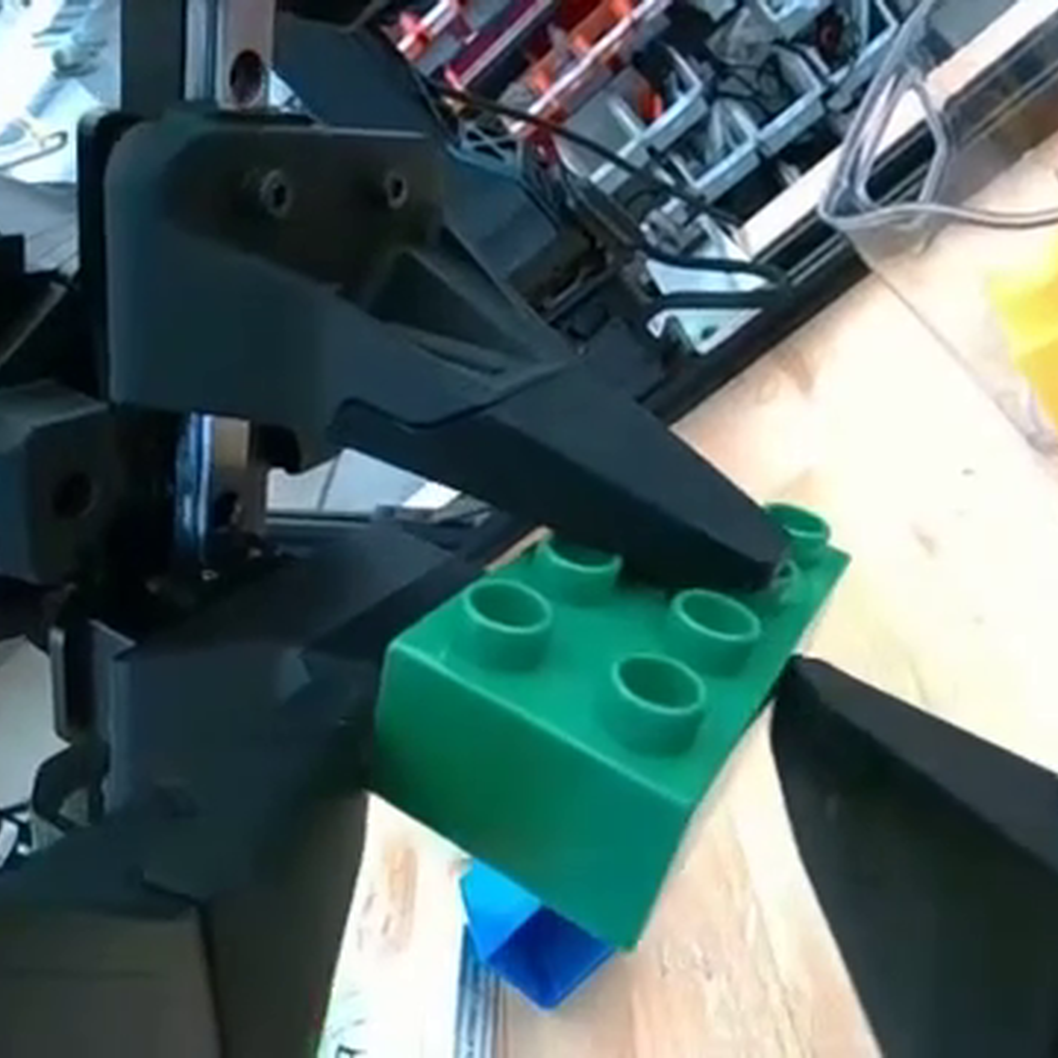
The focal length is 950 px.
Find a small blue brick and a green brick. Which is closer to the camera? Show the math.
Small blue brick: at (542, 953), depth ~ 29.1 cm
Green brick: at (580, 680), depth ~ 9.1 cm
Comparison: 9.1 < 29.1
Closer to the camera: green brick
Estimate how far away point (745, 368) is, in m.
0.489
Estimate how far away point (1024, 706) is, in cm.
24.7
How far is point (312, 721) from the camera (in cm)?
8.6
